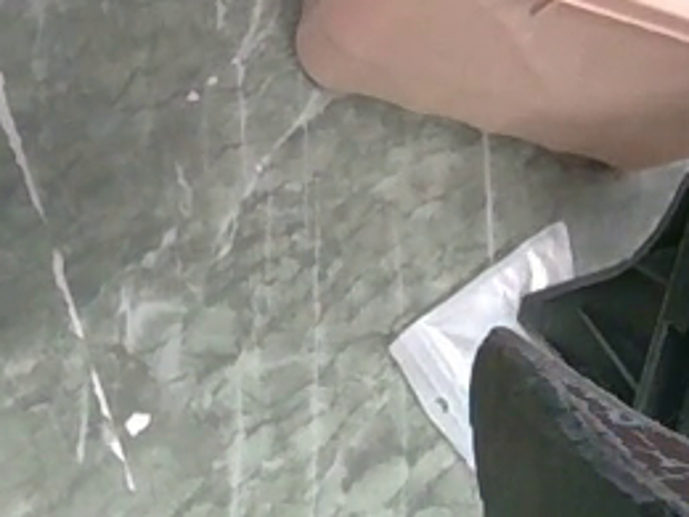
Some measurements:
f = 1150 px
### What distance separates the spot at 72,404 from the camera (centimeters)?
37.0

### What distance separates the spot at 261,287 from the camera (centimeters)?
41.1

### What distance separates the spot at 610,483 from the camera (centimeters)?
9.6

